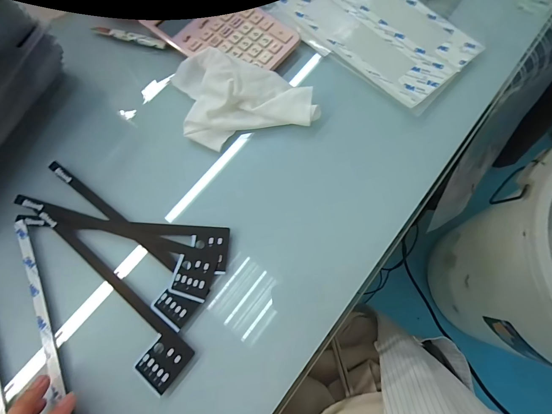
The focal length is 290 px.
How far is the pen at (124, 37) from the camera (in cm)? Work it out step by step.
Edge pixels: (91, 28), (166, 45)
True size parallel to the image plane ≈ 9.7 cm
Apparent size = √((166 - 91)² + (45 - 28)²) = 77 px
Distance = focal length × true size / apparent size = 290 × 9.7 / 77 = 36.5 cm
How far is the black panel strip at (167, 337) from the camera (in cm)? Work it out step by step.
Edge pixels: (54, 227), (183, 369)
True size parallel to the image plane ≈ 18.1 cm
Apparent size = √((183 - 54)² + (369 - 227)²) = 192 px
Distance = focal length × true size / apparent size = 290 × 18.1 / 192 = 27.3 cm
